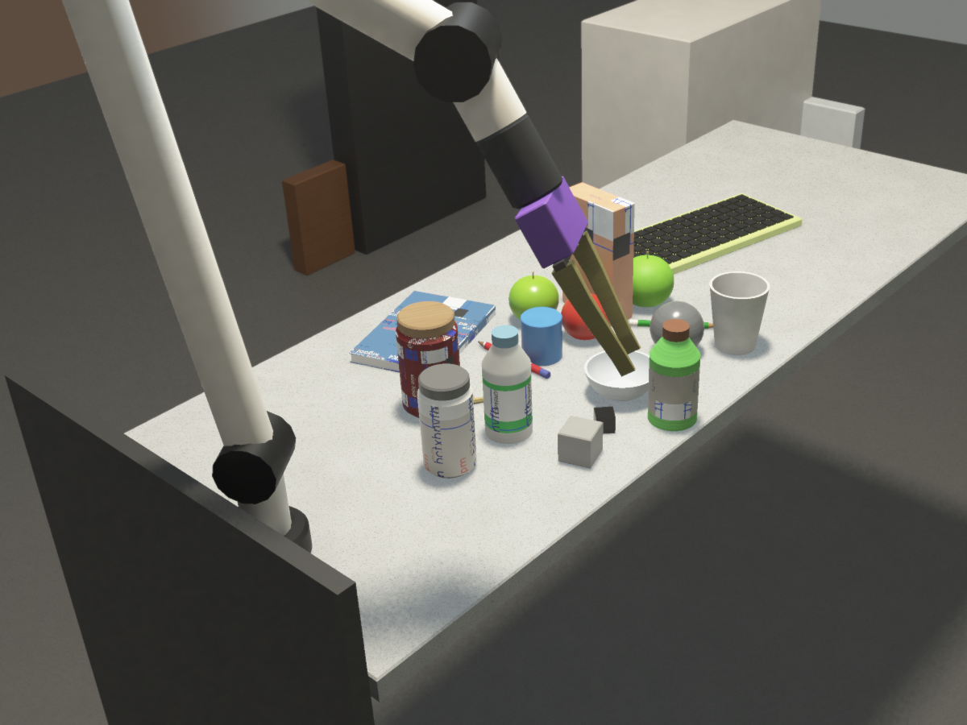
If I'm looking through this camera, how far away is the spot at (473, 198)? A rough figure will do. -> 14ft.
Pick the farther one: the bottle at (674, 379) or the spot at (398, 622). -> The bottle at (674, 379).
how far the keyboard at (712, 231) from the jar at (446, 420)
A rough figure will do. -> 2ft.
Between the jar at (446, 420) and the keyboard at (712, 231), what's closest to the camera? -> The jar.
